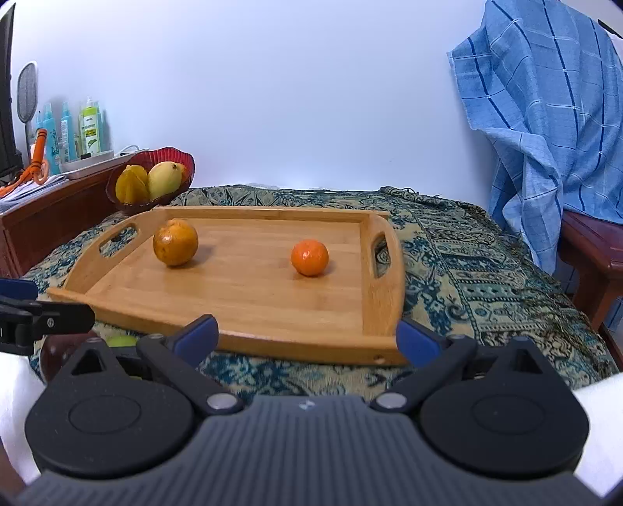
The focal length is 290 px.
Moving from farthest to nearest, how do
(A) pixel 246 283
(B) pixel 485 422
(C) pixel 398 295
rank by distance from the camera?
(A) pixel 246 283, (C) pixel 398 295, (B) pixel 485 422

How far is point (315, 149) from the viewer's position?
0.70m

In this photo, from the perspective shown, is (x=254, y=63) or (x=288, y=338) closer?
(x=288, y=338)

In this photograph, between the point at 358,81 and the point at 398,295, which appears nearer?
the point at 398,295

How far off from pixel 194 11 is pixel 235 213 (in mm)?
664

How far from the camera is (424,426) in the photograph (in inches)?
1.84

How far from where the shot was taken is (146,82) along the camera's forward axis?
0.67 meters

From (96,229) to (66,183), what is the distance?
0.473 feet

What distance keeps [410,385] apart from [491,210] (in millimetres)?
751

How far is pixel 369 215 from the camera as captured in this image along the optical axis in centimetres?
38.8

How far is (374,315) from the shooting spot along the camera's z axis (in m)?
0.22

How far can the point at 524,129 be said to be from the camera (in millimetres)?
458

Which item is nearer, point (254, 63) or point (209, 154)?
point (254, 63)

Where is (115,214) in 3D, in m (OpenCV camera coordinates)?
(-0.457, -0.081, 0.574)

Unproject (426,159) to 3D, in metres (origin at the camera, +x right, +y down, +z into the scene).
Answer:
(0.301, -0.228, 0.673)

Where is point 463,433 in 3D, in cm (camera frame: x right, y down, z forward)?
(3.0, 3.6, 4.2)

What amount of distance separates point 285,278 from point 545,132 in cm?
58.6

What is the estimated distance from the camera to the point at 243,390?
180 millimetres

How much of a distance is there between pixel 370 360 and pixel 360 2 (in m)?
0.77

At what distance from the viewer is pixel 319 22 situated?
1.830ft

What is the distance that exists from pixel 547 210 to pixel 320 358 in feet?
1.66

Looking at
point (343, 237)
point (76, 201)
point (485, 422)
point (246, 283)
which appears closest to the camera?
point (485, 422)

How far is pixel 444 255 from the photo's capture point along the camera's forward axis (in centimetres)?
33.7
